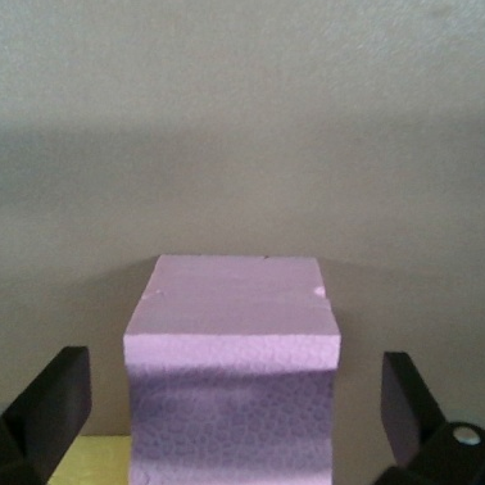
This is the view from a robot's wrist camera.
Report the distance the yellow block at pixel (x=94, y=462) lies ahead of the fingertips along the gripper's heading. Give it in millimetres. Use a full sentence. Looking down the gripper's axis, the fingertips are behind the yellow block at pixel (x=94, y=462) by 22 mm.
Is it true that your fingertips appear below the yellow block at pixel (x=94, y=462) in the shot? No.
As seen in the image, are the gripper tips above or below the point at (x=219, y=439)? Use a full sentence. In the image, the gripper tips are above the point at (x=219, y=439).
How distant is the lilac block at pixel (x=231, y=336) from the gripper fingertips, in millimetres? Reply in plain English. Straight-line range from the fingertips to the lilac block at pixel (x=231, y=336): 44 mm.
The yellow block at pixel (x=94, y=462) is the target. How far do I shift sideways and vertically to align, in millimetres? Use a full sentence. To aim the arm at the yellow block at pixel (x=94, y=462), jog it 57 mm left and 45 mm down.
